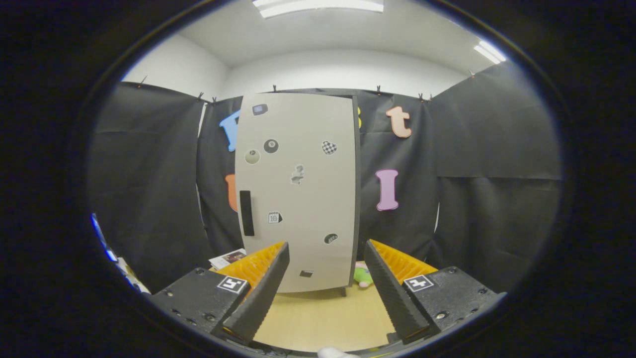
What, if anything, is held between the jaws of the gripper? The gripper is not holding anything.
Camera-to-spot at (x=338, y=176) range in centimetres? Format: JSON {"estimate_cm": 50.6}
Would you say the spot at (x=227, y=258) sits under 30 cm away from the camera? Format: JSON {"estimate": false}
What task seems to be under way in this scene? The gripper seems to be approaching the sticker-covered cabinet, perhaps to open it, though the exact task isn't clear.
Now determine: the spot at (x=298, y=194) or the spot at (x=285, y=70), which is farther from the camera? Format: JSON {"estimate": "spot at (x=285, y=70)"}
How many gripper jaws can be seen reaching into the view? Two gripper jaws can be seen.
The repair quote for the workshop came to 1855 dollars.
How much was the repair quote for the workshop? The repair quote was 1855 dollars.
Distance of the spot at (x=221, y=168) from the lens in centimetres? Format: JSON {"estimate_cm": 103.0}
